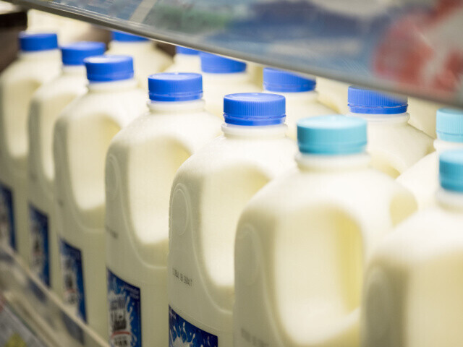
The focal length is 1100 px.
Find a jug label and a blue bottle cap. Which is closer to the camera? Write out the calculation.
Jug label: pixel (73, 278), depth: about 93.4 cm
Blue bottle cap: pixel (332, 135), depth: about 64.1 cm
Comparison: 64.1 < 93.4
Closer to the camera: blue bottle cap
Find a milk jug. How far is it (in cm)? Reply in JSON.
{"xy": [87, 181], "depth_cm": 90.6}
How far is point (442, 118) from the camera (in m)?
0.68
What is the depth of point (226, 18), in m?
0.62
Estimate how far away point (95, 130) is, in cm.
89.5
